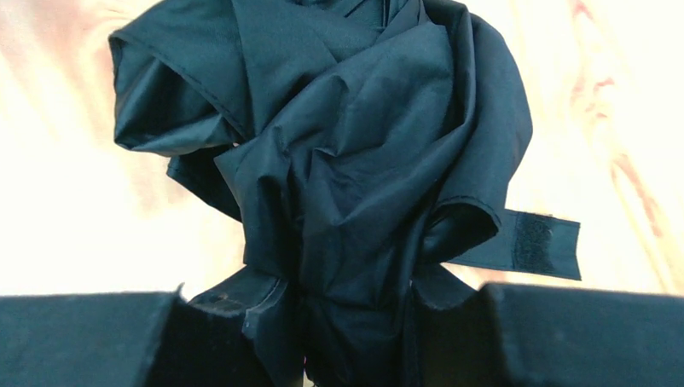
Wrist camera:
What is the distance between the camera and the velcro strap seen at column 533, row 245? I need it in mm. 178
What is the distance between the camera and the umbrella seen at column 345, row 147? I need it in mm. 90
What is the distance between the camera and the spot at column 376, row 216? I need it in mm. 85
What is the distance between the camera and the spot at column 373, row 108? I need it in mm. 91
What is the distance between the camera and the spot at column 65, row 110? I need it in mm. 137
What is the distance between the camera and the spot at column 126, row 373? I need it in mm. 36
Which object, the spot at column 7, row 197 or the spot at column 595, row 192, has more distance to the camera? spot at column 595, row 192
